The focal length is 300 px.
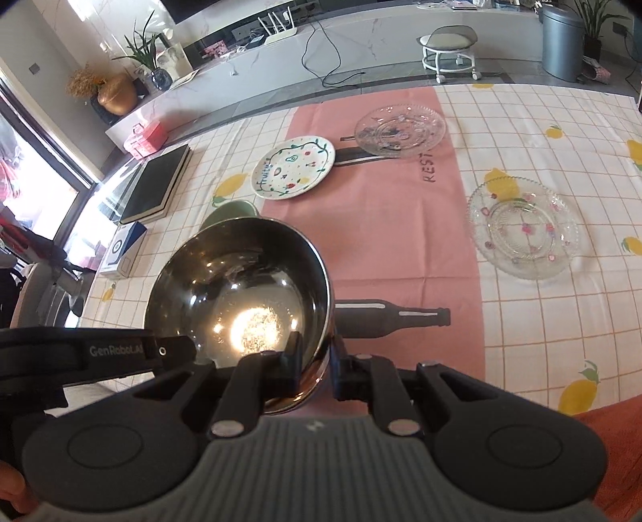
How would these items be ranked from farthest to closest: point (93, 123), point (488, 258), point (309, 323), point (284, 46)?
1. point (93, 123)
2. point (284, 46)
3. point (488, 258)
4. point (309, 323)

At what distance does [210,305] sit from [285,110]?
56.0 cm

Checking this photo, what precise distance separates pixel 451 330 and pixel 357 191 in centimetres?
22.8

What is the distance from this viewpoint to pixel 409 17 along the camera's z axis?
3.535ft

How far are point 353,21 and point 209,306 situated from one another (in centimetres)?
166.7

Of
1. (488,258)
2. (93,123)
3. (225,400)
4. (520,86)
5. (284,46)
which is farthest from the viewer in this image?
(93,123)

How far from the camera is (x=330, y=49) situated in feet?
4.351

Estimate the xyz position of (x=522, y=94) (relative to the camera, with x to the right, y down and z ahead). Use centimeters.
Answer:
(39.7, -33.8, 40.6)

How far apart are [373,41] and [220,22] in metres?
0.992

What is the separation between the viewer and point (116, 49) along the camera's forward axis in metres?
1.389

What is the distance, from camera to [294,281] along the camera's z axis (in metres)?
0.185

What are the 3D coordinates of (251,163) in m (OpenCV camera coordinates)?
(-0.121, -0.200, 0.532)

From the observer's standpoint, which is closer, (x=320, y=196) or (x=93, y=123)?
(x=320, y=196)

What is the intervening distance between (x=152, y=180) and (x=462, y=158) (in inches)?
25.01

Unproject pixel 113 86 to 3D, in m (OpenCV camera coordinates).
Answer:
(-1.522, -1.372, 1.557)

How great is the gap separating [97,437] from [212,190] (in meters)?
0.542

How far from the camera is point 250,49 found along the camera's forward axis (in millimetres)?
1383

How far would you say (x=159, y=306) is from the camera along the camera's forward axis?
0.581ft

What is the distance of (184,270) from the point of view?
0.188m

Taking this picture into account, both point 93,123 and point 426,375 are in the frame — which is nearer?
point 426,375

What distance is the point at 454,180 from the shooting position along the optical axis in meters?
0.366

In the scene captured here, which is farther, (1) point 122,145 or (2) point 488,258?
(1) point 122,145

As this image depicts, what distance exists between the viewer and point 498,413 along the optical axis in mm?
55
